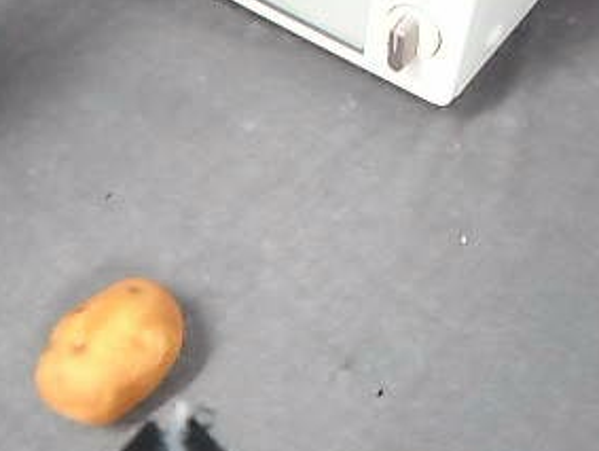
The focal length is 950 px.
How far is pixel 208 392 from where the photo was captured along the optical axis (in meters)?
0.543

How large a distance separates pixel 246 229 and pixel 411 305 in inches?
4.38

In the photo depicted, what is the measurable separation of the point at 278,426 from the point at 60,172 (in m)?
0.224

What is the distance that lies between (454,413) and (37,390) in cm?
23.7

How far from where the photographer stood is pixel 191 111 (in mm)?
648

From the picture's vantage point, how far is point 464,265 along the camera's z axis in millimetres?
592

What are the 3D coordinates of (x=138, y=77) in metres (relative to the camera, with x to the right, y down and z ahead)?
(-0.112, -0.104, 0.661)

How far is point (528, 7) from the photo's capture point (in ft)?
2.151

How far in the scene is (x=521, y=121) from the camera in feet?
2.133

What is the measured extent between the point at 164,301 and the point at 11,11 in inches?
11.50

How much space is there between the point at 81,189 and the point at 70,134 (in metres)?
0.046

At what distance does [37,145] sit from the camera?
0.629 m

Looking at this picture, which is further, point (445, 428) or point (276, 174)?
point (276, 174)

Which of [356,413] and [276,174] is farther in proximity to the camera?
[276,174]

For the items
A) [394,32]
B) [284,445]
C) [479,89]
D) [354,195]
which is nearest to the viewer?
[284,445]

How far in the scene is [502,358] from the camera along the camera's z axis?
0.561 metres

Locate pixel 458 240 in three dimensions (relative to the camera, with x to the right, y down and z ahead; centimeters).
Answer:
(9.6, 0.9, 60.1)

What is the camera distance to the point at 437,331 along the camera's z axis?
569mm

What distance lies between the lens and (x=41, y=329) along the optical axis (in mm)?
558

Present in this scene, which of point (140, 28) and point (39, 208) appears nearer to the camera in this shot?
point (39, 208)

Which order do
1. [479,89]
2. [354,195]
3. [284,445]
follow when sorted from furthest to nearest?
1. [479,89]
2. [354,195]
3. [284,445]

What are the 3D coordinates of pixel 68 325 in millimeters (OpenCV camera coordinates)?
(-125, 54, 507)

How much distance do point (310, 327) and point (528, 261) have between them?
0.450 ft
